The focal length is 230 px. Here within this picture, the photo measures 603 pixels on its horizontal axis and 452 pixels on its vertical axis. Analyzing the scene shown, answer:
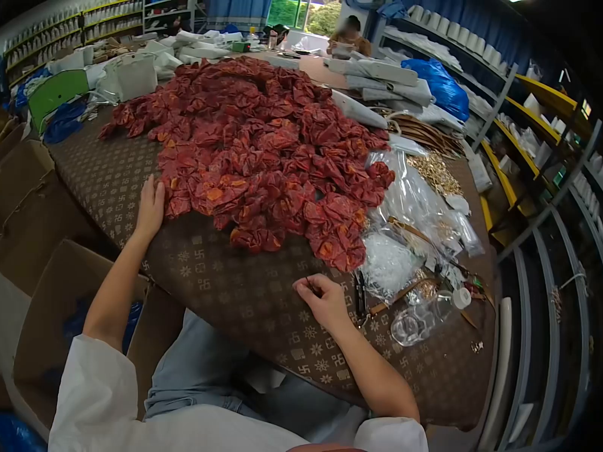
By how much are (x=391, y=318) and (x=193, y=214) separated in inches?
18.94

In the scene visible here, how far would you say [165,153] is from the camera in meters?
0.55

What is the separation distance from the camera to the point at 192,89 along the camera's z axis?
0.63 metres

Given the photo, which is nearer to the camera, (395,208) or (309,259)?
(309,259)

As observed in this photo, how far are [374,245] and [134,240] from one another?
48.8 cm

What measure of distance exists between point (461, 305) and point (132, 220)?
661 mm

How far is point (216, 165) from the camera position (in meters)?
0.49

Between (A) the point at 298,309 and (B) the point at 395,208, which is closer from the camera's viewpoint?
(A) the point at 298,309

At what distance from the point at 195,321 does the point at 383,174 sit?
61.4 centimetres

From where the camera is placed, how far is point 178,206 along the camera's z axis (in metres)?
0.44

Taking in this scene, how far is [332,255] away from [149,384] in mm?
526

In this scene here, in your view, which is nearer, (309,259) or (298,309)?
(298,309)

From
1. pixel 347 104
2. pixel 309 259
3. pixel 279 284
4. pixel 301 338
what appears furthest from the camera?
pixel 347 104

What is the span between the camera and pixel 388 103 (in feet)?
3.82

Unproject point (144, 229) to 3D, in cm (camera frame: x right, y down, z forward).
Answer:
(-28.8, 0.7, 35.7)

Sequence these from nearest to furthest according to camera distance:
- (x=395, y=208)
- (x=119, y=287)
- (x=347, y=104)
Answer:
1. (x=119, y=287)
2. (x=395, y=208)
3. (x=347, y=104)

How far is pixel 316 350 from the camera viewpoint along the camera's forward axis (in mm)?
362

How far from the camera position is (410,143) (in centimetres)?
87.3

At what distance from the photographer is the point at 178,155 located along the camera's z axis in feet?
1.53

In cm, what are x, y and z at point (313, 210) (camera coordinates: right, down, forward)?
(2.4, -3.0, 45.3)

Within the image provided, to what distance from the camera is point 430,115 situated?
1.06m

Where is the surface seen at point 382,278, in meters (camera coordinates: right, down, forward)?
(0.174, 0.111, 0.462)

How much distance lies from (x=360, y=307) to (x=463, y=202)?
2.178 ft
